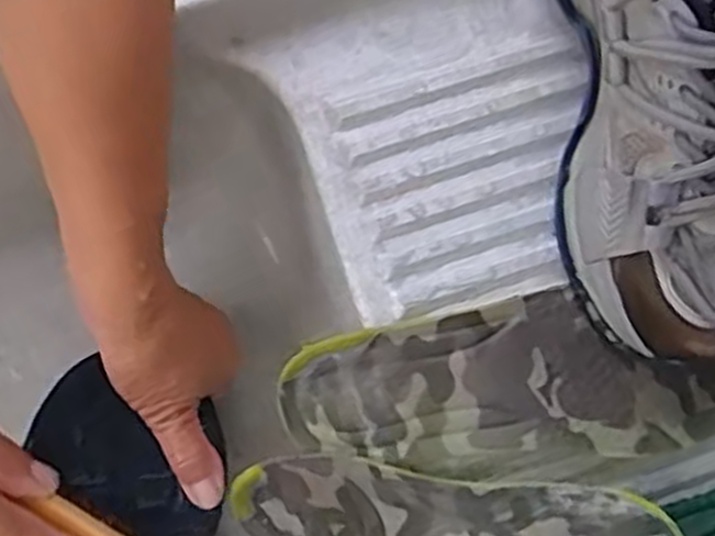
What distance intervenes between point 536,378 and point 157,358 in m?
0.187

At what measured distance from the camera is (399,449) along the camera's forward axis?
38.8 centimetres

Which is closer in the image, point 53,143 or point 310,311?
point 53,143

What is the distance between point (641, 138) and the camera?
13.64 inches

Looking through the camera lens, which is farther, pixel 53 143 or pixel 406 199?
pixel 406 199

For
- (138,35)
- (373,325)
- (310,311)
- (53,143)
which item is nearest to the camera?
(138,35)

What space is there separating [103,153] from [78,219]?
47mm

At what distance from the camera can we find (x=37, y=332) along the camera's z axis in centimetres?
54.7

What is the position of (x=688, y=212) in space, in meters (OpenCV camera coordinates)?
(0.130, -0.022, 0.342)

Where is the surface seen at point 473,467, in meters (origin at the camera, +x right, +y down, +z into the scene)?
(0.052, 0.089, 0.383)

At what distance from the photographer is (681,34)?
32.2 centimetres

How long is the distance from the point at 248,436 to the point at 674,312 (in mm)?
303

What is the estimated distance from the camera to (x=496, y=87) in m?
0.419

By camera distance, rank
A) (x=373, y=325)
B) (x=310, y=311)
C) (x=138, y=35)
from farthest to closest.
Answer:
(x=310, y=311) → (x=373, y=325) → (x=138, y=35)

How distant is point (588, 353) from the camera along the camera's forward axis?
39.4 cm

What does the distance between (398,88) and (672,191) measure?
0.140 m

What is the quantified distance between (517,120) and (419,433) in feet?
0.512

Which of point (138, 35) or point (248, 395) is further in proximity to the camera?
point (248, 395)

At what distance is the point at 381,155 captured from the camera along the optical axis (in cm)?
40.9

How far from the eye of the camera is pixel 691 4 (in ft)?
1.031

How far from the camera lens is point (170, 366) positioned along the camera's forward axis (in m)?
0.440

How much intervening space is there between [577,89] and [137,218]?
214 mm

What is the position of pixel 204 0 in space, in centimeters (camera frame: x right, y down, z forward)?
(-7.1, -12.3, 40.4)
